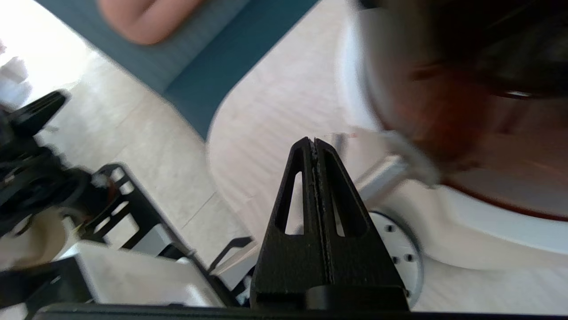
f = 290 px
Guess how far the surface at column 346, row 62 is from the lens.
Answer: The depth is 0.163 metres.
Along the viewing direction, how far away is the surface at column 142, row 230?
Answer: Approximately 0.548 metres.
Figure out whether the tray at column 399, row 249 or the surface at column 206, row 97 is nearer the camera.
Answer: The closer one is the tray at column 399, row 249.
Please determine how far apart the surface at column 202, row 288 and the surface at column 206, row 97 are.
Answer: Best guess: 0.711 metres.
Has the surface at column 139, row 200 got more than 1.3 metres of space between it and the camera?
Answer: no
